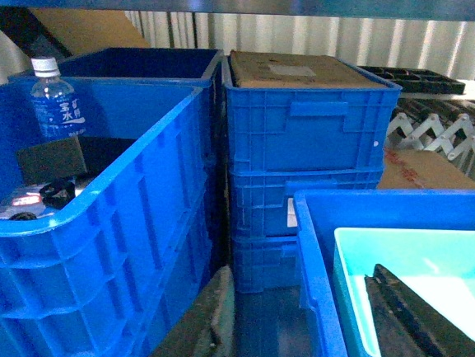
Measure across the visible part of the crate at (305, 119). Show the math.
Physical size ~ 30.7 cm
Endpoints: (228, 115), (388, 124)
Apparent size = sqrt((388 - 228)**2 + (124 - 115)**2) = 160 px
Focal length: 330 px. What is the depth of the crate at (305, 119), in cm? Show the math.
Distance from the camera = focal length * physical size / apparent size = 330 * 30.7 / 160 = 63.3 cm
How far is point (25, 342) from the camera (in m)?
0.254
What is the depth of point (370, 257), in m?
0.587
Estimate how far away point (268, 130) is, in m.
0.613
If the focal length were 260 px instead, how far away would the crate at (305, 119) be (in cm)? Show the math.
Distance from the camera = focal length * physical size / apparent size = 260 * 30.7 / 160 = 49.9 cm
